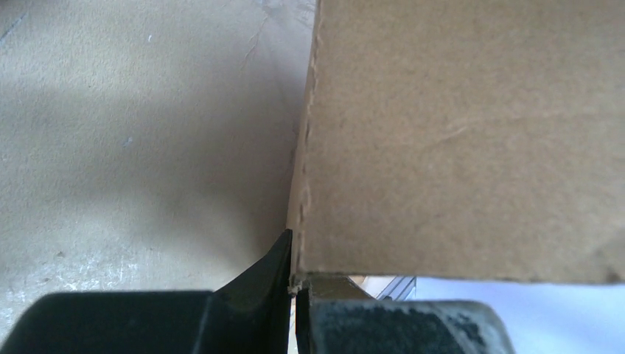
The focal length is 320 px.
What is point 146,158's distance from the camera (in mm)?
177

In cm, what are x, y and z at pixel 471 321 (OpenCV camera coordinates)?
(1.6, 1.4, 3.2)

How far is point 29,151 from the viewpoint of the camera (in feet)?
0.436

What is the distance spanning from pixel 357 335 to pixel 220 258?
0.215m

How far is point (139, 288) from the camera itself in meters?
0.179

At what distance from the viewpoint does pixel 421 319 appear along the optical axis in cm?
3.2

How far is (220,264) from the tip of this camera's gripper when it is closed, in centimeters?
10.9

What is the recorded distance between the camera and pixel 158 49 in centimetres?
17.9

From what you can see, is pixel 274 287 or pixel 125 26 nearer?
pixel 274 287

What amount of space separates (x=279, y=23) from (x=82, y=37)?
160mm

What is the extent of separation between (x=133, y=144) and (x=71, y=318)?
16.1cm

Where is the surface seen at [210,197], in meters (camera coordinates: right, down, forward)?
(-0.073, 0.013, 0.218)

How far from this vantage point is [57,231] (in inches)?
5.65

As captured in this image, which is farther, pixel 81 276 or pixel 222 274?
pixel 222 274

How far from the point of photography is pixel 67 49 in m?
0.142

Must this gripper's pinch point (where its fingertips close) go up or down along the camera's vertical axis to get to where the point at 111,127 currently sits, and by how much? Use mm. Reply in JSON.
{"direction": "up", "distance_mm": 50}

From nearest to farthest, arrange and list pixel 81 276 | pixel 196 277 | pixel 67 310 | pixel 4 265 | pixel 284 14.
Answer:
pixel 67 310
pixel 4 265
pixel 81 276
pixel 196 277
pixel 284 14

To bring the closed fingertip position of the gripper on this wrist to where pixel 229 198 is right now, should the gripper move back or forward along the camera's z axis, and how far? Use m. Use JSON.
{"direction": "forward", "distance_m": 0.085}

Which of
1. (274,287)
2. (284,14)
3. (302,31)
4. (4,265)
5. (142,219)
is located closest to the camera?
(274,287)

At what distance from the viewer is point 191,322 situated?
3.1 cm

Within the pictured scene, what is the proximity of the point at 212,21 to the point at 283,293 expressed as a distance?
0.650ft

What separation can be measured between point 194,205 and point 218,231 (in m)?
0.029

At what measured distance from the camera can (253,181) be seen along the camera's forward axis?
254 mm

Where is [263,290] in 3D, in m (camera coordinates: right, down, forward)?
(-0.013, 0.027, 0.077)

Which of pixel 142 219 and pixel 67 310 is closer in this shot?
pixel 67 310

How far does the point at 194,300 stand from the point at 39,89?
0.510 ft

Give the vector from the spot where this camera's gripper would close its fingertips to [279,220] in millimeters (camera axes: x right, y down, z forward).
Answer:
(-26, 14, 139)
